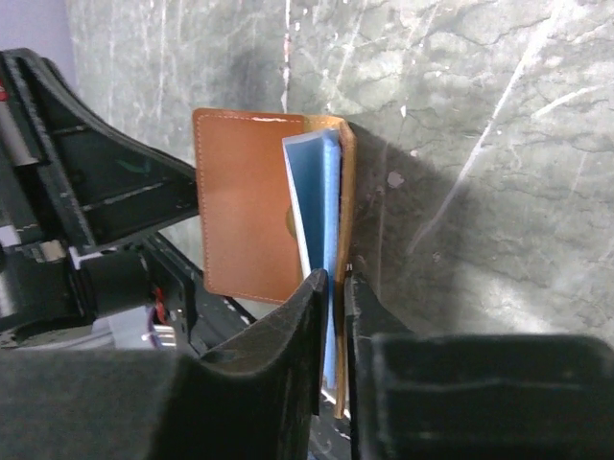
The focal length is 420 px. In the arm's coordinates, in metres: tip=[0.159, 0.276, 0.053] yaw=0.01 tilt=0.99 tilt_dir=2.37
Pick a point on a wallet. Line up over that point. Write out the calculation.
Wallet: at (251, 263)
Spot straight below the gripper: (418, 254)
Error right in the picture ≈ -0.090 m
Error up in the picture ≈ -0.019 m
Picture right, in the arm's axes = (cos(yaw), sin(yaw)) = (cos(0.01), sin(0.01)) = (1.000, 0.010)
Picture up, in the arm's axes = (-sin(yaw), cos(yaw)) = (-0.010, 1.000)
Move = error right · picture right + error up · picture up = -0.090 · (1.000, 0.010) + (-0.019) · (-0.010, 1.000) = (-0.090, -0.020) m
New position = tip + move = (0.159, 0.276) + (-0.090, -0.020) = (0.069, 0.256) m
Length of the move = √((-0.090)² + (-0.020)²) = 0.092 m
Lined up before the move (within 0.02 m)? 0.092 ≥ 0.02, so no
